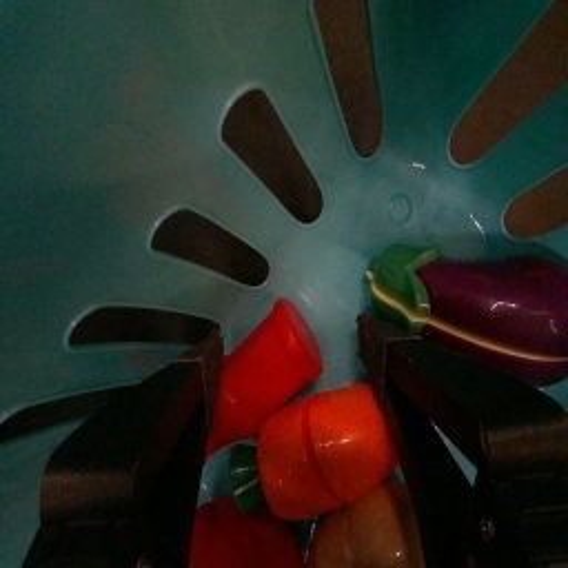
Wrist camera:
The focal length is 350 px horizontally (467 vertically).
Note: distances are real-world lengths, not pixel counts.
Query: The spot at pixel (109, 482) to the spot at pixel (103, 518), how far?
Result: 0.005 meters
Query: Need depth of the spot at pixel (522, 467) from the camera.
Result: 0.071 meters
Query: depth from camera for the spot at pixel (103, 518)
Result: 0.069 meters
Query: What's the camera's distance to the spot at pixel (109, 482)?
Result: 0.069 meters
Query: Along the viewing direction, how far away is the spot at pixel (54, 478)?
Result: 0.069 meters
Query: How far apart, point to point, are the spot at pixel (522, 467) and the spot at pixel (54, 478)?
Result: 0.096 meters
